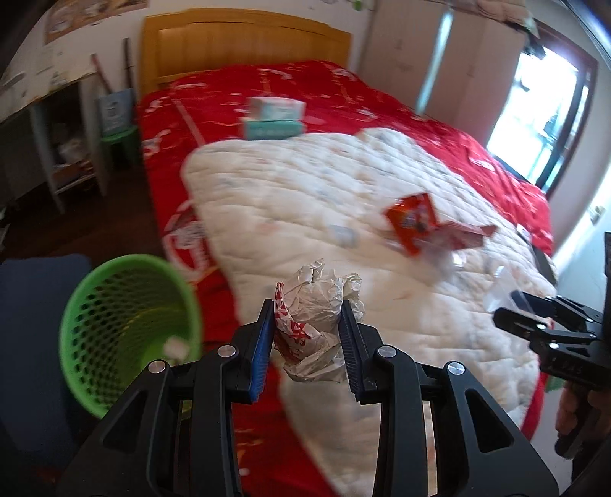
**Question:** distance from camera to pixel (151, 216)?
Options: 158.3 cm | 98.9 cm
**Answer:** 98.9 cm

**Question:** Estimate the camera's range to pixel (396, 421).
Options: 13.5 cm | 23.8 cm | 7.6 cm | 4.3 cm
**Answer:** 4.3 cm

**Question:** Which is the more distant of pixel (404, 314) and pixel (215, 409)?
Options: pixel (404, 314) | pixel (215, 409)
**Answer:** pixel (404, 314)

**Question:** Depth of pixel (404, 347) from the viewer?
Options: 20.5 cm | 37.7 cm | 11.2 cm
**Answer:** 20.5 cm

